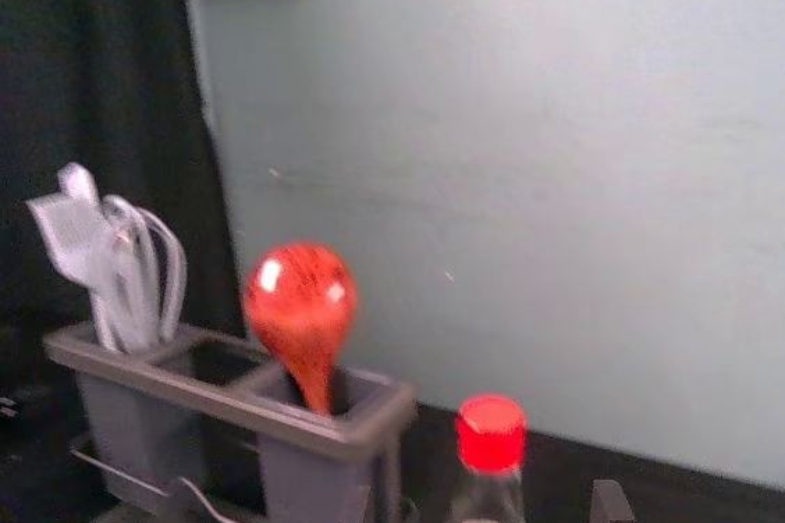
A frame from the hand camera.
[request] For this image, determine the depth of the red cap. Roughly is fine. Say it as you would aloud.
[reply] two hundred forty-four millimetres
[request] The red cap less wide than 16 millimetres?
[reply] no
